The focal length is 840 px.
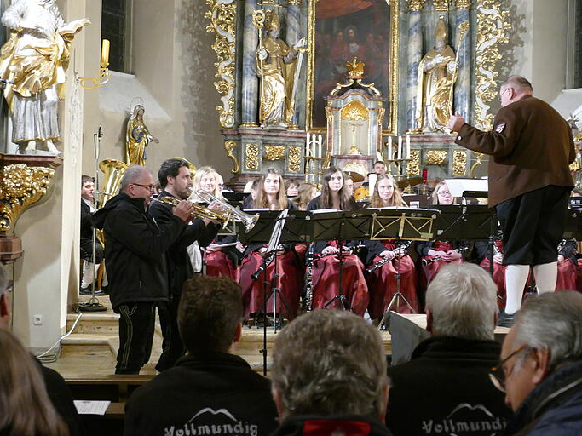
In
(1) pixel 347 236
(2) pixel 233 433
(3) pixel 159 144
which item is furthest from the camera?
(3) pixel 159 144

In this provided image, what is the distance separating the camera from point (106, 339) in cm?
750

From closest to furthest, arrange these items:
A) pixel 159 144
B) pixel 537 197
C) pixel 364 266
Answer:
pixel 537 197, pixel 364 266, pixel 159 144

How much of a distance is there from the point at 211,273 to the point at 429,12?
33.5ft

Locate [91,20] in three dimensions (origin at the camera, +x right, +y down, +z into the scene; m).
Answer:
(-3.33, -3.31, 14.14)

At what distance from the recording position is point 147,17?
1599 centimetres

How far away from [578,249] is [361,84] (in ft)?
25.7

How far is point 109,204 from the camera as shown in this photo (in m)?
5.61

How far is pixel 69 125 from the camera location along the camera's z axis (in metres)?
7.79

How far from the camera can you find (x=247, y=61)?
1552 centimetres

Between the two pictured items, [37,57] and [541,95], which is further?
[541,95]

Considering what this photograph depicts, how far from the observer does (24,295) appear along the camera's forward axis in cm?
739

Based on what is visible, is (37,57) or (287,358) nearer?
(287,358)

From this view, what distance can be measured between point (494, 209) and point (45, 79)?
388cm

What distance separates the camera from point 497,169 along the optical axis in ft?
18.8

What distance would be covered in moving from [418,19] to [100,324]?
1067 cm

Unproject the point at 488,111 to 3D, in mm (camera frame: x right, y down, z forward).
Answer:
(3978, -2135, 16974)

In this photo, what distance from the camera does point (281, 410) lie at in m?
1.94

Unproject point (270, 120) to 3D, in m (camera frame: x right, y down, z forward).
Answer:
(-0.38, -1.81, 15.65)

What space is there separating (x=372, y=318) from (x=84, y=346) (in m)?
2.84

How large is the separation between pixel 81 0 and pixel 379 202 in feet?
11.8

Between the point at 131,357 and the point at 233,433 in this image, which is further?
the point at 131,357

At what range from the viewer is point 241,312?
3036 millimetres
